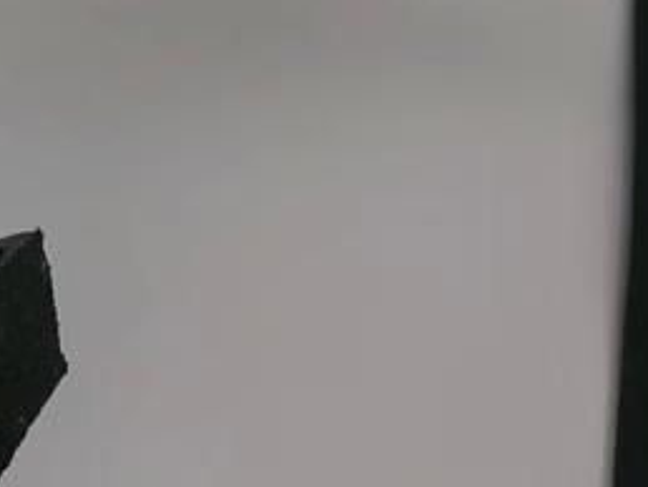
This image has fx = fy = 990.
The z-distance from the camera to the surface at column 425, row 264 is 292 millimetres.
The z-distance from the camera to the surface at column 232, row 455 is 287 millimetres.
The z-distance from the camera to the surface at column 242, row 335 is 296 millimetres.
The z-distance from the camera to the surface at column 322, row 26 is 318 millimetres.
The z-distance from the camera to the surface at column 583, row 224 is 288 millimetres.
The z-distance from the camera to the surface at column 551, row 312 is 282 millimetres.
